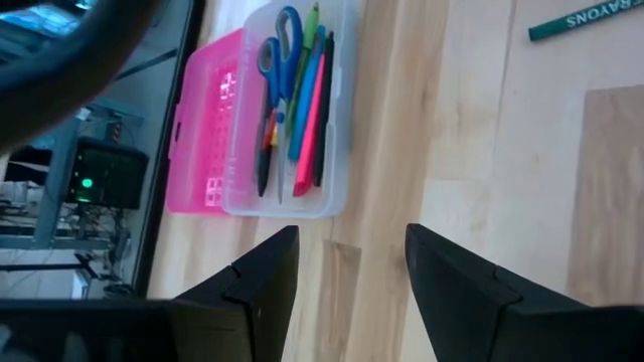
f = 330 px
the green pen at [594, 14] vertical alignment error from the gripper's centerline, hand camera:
Up: 8.4 centimeters
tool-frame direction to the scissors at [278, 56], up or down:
Up
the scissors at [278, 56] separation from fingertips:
26.2 centimeters
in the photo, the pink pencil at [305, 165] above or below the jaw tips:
Above
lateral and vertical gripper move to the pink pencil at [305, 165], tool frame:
Left: 2.7 centimeters and down: 2.8 centimeters
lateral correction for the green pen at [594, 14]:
Right: 14.3 centimeters
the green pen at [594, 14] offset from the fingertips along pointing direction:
11.0 centimeters
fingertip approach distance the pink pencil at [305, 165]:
18.4 centimeters
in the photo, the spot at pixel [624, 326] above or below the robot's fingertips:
Below
